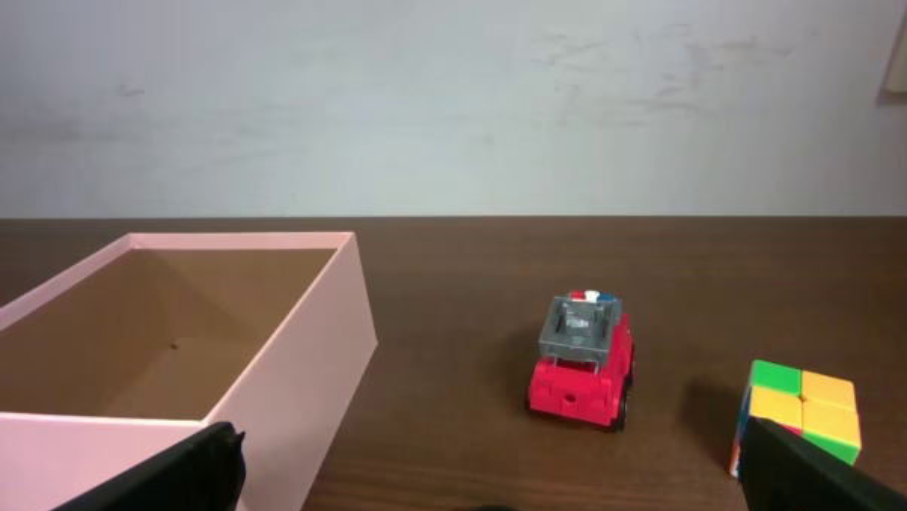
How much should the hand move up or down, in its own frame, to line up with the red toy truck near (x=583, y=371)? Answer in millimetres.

For the arm to point straight at the red toy truck near (x=583, y=371), its up/down shift in the gripper's frame is 102 millimetres down.

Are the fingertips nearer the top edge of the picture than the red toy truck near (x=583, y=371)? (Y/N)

N.

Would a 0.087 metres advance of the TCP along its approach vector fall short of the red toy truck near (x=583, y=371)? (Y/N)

Y.

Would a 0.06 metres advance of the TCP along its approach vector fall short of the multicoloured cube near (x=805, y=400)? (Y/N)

Y.

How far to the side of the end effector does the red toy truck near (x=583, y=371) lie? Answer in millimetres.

It comes to 61 millimetres right.

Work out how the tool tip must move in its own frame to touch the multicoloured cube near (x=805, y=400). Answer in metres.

You'd move 0.174 metres right, 0.099 metres down and 0.135 metres forward.

